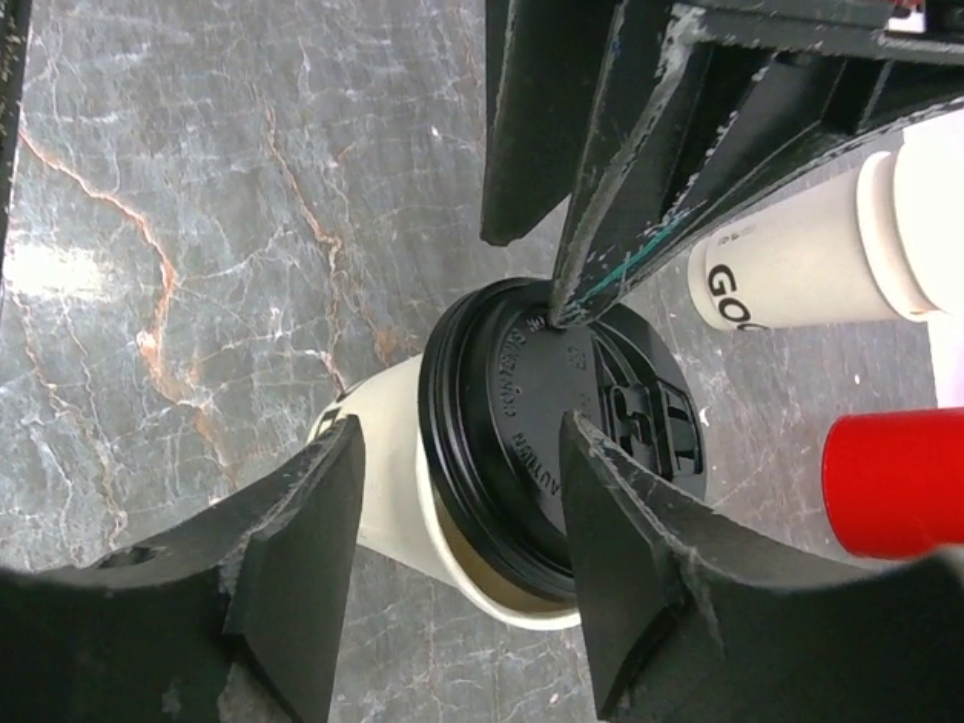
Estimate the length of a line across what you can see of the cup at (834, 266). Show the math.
Physical size ≈ 7.4 cm
Endpoints: (829, 180), (838, 322)
Apparent size = sqrt((838 - 829)^2 + (322 - 180)^2) = 142 px
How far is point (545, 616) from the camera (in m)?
0.167
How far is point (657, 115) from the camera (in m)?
0.134
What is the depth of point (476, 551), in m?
0.158
